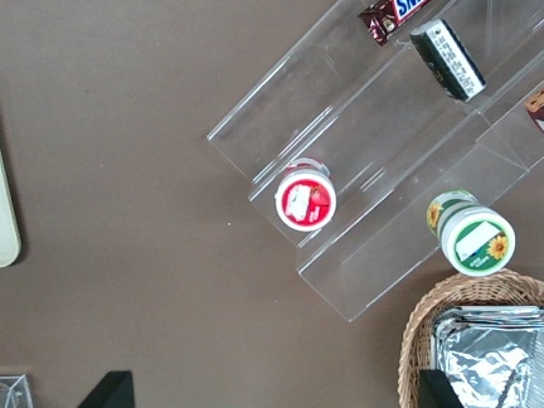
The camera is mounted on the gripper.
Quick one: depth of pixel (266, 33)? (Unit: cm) 56.1
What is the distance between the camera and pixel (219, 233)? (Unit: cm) 63.0
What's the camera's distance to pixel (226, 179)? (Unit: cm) 61.1
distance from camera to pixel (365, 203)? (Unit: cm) 59.3
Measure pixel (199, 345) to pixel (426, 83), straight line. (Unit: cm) 44.3
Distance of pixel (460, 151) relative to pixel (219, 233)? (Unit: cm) 30.2
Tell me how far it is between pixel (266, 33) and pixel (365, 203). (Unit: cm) 22.6
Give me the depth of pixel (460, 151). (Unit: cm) 50.8
